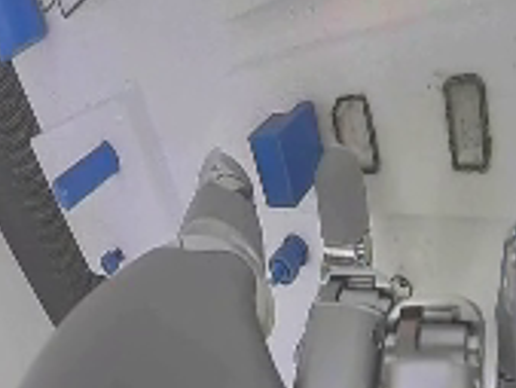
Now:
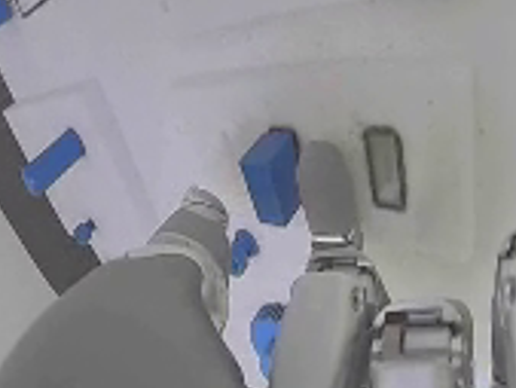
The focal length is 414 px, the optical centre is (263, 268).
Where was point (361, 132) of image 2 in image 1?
[441, 85]
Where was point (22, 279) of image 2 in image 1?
[34, 345]
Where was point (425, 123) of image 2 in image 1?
[512, 63]
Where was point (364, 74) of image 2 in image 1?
[444, 23]
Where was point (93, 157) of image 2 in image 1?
[127, 171]
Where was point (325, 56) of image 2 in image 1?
[401, 10]
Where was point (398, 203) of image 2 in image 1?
[480, 162]
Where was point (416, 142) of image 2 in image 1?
[502, 86]
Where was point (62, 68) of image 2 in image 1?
[99, 80]
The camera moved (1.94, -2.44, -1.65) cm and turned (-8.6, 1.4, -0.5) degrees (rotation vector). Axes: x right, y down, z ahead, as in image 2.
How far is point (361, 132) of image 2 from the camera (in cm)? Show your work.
Match in image 1: (441, 85)
Lens distortion: too large to triangulate
Depth: about 11.9 cm
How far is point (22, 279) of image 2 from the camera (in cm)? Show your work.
Match in image 1: (34, 345)
Lens distortion: too large to triangulate
Depth: about 143.6 cm
